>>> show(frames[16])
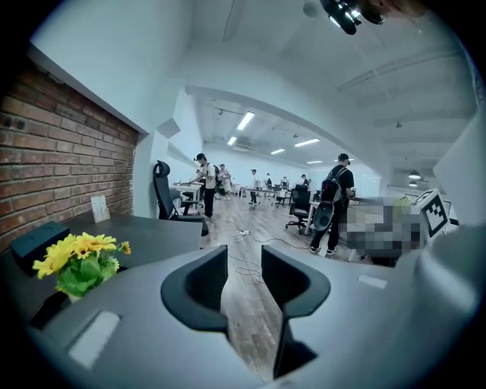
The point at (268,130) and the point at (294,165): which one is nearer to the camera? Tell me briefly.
The point at (268,130) is nearer the lens.
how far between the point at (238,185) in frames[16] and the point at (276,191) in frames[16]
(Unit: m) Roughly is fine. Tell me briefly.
I'd say 1.6 m.
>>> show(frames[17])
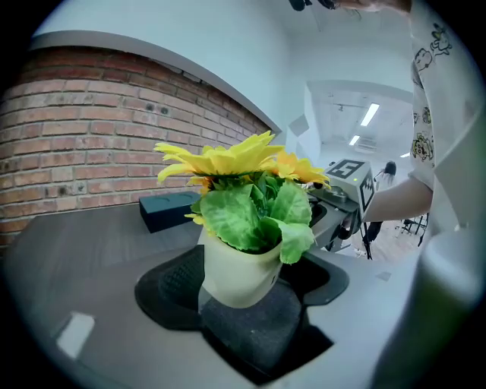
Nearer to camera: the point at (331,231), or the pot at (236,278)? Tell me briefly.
The pot at (236,278), it seems.
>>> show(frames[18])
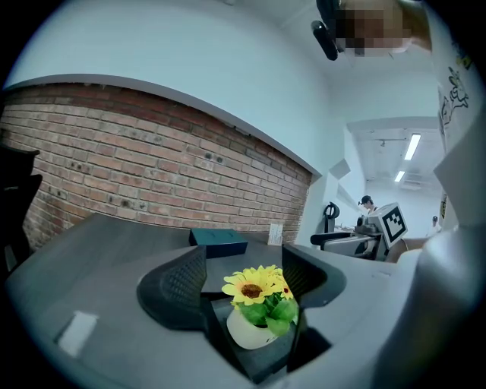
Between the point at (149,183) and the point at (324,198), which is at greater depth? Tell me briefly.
The point at (324,198) is further away.
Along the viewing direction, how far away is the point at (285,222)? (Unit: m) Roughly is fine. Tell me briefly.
Roughly 1.0 m from the viewpoint.
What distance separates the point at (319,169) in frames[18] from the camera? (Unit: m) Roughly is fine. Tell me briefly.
Maybe 1.0 m.
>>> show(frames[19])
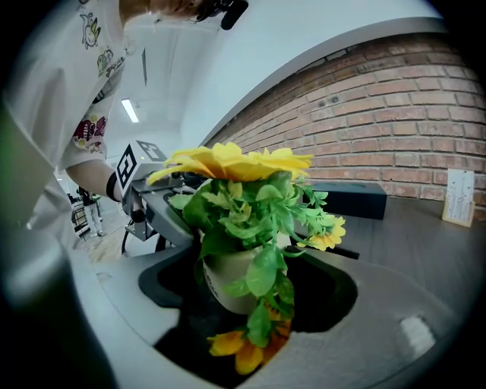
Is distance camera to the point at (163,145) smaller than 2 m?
no
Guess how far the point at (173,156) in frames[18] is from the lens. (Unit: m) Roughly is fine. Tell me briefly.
It's about 0.5 m away.
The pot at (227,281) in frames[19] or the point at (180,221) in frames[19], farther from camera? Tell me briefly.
The more distant is the point at (180,221) in frames[19].
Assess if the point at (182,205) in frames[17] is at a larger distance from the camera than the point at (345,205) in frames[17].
yes
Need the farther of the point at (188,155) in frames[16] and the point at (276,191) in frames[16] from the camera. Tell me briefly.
The point at (276,191) in frames[16] is more distant.
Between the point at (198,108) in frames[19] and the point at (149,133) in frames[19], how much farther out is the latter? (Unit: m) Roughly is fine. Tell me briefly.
It's 1.4 m deeper.
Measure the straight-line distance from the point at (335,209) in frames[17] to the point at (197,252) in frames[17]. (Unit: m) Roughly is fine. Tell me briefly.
I'd say 0.2 m.
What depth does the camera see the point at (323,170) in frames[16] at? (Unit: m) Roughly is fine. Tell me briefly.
The depth is 4.3 m.
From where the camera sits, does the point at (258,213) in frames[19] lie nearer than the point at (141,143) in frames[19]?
yes
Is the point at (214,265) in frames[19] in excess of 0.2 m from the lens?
no
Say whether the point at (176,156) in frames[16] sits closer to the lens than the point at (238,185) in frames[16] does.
yes
